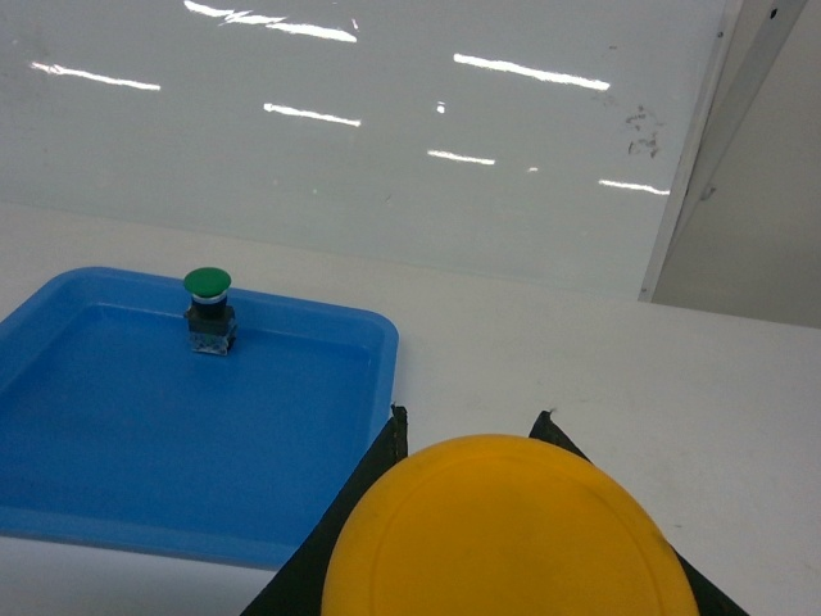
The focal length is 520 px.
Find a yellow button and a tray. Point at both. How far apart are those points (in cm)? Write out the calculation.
Yellow button: pixel (507, 531), depth: about 6.5 cm
Tray: pixel (322, 425), depth: about 42.8 cm
Offset across the image: about 10.8 cm
Depth offset = 42.8 - 6.5 = 36.3 cm
Distance = sqrt(offset across the image^2 + depth offset^2) = sqrt(10.8^2 + 36.3^2) = 37.9 cm
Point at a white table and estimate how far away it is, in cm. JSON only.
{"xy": [577, 372], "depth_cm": 54.7}
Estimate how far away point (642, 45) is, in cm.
60.0
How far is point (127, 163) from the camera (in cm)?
62.0
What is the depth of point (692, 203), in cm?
66.0
